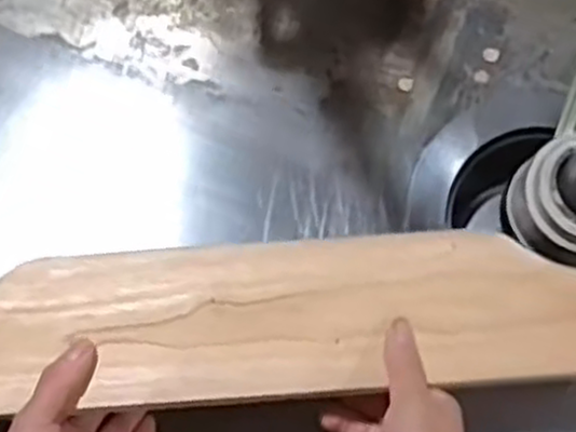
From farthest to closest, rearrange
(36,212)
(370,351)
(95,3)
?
(95,3) > (36,212) > (370,351)

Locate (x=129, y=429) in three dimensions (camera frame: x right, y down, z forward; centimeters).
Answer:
(-10.2, 13.8, 52.5)

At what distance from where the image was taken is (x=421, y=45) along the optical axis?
65.1 cm

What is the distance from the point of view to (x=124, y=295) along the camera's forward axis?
49.9cm

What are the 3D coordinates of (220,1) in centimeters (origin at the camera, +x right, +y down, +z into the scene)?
(-5.4, -17.2, 65.8)

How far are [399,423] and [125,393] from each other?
165mm

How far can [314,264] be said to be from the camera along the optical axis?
0.512 metres

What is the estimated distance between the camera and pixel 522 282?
1.656 feet

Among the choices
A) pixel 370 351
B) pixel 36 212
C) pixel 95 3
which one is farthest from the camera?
pixel 95 3

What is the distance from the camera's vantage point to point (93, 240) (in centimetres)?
59.3

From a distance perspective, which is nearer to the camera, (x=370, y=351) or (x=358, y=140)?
(x=370, y=351)

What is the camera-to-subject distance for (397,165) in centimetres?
61.8

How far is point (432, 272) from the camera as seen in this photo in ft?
1.661

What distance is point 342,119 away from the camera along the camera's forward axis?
24.88 inches

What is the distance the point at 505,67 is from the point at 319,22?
15.2 centimetres

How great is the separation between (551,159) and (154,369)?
0.291 meters

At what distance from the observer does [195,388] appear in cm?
49.6

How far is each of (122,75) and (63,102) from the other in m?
0.050

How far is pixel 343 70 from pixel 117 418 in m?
0.314

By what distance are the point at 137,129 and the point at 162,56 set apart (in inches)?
2.52

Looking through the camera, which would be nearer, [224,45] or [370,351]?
[370,351]

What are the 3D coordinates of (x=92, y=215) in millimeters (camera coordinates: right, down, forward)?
(-143, 0, 596)

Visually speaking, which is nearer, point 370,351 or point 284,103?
point 370,351
